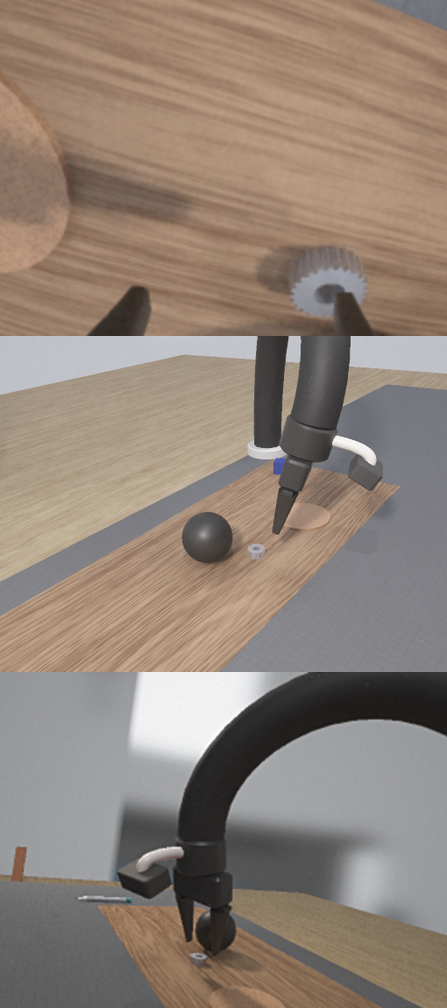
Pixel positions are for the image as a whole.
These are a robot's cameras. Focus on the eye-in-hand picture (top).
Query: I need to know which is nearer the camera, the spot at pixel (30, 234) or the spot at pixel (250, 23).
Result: the spot at pixel (250, 23)
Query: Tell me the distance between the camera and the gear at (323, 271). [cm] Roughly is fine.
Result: approximately 16 centimetres
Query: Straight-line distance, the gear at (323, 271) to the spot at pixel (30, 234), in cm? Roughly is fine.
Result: approximately 10 centimetres
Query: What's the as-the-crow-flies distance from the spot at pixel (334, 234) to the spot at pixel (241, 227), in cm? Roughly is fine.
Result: approximately 3 centimetres
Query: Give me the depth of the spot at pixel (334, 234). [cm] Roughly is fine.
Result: approximately 16 centimetres
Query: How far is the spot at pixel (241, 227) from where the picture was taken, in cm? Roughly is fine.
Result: approximately 16 centimetres
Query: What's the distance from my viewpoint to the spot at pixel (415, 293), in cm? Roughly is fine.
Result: approximately 18 centimetres
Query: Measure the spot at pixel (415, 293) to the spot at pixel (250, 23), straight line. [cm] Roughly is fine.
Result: approximately 12 centimetres
